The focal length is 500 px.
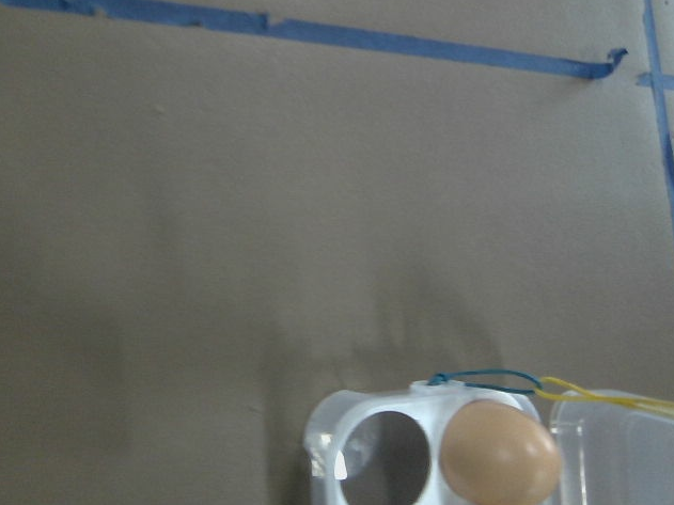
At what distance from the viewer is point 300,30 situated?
0.26 meters

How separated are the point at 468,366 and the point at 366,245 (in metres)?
0.09

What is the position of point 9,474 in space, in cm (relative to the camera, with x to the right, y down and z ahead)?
(-13.3, 9.1, 20.1)

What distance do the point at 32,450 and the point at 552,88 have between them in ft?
1.11

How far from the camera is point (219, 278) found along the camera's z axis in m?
0.23

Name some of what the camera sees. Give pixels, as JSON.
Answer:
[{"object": "yellow band", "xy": [608, 398]}]

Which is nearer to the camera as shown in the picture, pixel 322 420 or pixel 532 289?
pixel 322 420

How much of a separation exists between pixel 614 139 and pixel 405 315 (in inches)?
7.54

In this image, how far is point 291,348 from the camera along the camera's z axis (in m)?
0.24

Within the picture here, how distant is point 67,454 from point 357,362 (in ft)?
0.43

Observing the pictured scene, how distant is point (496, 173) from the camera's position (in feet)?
0.94

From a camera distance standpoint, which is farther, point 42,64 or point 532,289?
point 532,289

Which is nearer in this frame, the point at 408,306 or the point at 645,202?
the point at 408,306

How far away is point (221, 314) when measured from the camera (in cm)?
23.1

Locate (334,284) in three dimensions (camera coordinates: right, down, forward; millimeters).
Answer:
(-1, 16, 247)

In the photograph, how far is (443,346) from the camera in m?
0.26

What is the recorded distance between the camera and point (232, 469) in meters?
0.23

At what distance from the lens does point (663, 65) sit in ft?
1.15
